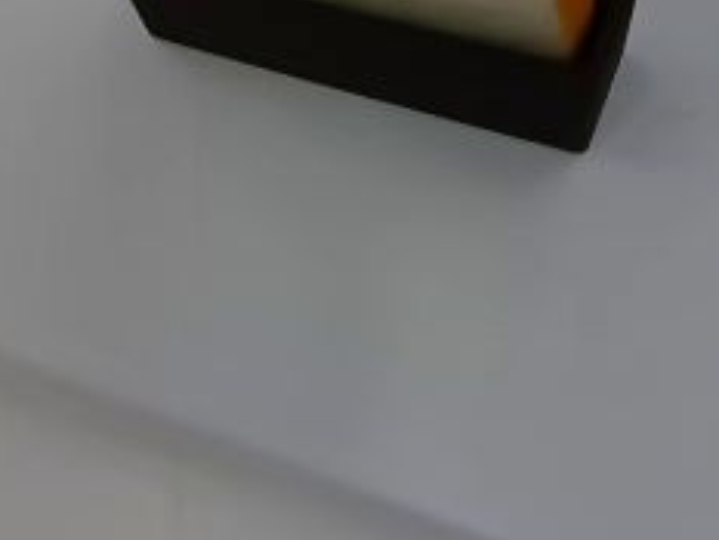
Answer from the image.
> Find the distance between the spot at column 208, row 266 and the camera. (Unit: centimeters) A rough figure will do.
Its depth is about 22 centimeters.
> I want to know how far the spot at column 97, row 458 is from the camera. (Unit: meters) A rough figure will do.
Depth: 0.20 meters.
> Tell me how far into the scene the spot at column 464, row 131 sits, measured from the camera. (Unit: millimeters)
I'd estimate 223 millimeters.
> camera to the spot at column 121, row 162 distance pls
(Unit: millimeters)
About 232 millimeters from the camera.
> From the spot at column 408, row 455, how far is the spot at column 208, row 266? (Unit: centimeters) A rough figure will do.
About 6 centimeters, straight-line.
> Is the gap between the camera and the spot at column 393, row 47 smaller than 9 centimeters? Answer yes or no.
no
